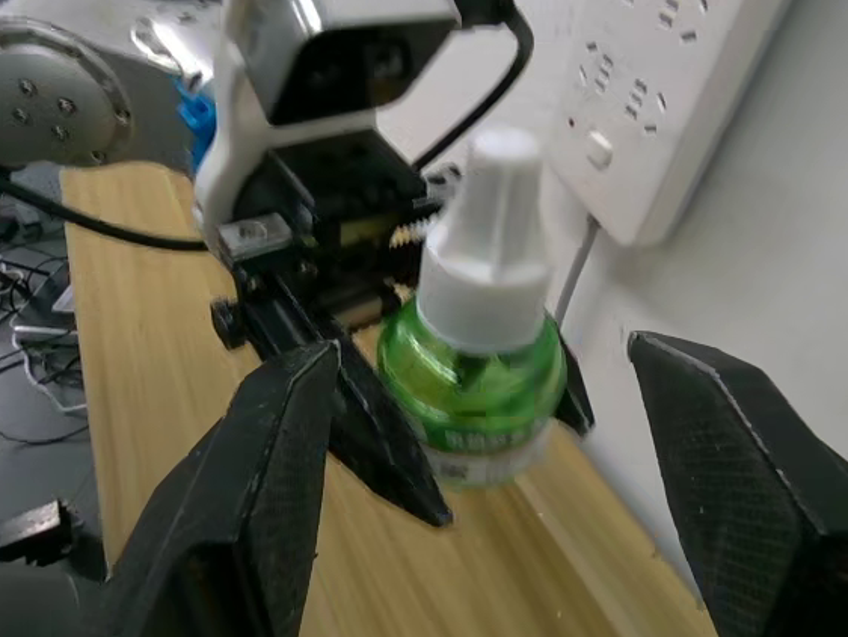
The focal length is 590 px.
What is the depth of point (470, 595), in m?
0.34
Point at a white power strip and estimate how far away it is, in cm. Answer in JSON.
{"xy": [684, 9], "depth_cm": 22.9}
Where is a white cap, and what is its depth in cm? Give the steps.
Location: (483, 287)
Opposite edges: (474, 354), (503, 128)
Apparent size = √((503 - 474)² + (354 - 128)²) = 228 px
Actual size ≈ 4.5 cm
Distance = focal length × actual size / apparent size = 590 × 4.5 / 228 = 11.6 cm
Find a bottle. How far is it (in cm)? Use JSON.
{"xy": [470, 355], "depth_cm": 12.4}
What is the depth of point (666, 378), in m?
0.09
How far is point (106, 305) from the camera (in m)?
0.49
